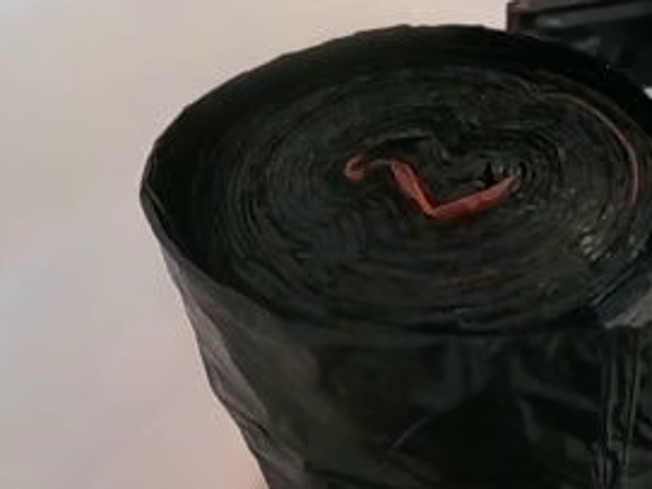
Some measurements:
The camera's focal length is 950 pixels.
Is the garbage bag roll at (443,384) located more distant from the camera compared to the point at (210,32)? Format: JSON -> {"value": false}
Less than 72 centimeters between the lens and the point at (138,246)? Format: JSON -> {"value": true}
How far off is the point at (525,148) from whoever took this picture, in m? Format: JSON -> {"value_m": 0.097}
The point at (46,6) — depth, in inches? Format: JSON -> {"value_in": 11.5}
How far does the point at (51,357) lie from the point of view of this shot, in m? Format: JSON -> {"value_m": 0.303}
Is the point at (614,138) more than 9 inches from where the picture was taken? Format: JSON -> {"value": false}
